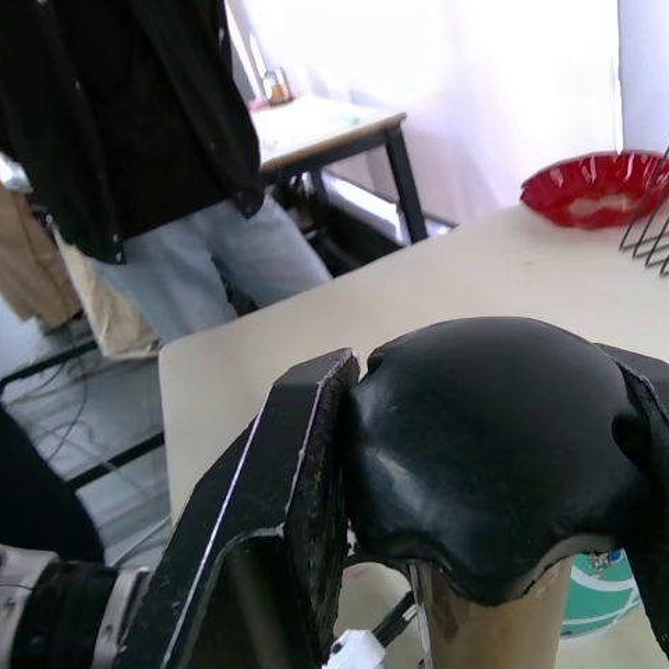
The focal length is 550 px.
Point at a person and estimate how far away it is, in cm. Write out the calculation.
Location: (124, 138)
Opposite edges: (33, 187), (246, 104)
Size in the image = sqrt((246 - 33)^2 + (187 - 104)^2) = 229 px
True size: about 39.6 cm
Depth = focal length * true size / size in the image = 550 * 39.6 / 229 = 95.1 cm
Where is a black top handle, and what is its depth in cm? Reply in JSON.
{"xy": [494, 446], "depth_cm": 6.5}
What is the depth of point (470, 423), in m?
0.068
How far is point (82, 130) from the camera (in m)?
0.892
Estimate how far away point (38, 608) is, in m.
0.300
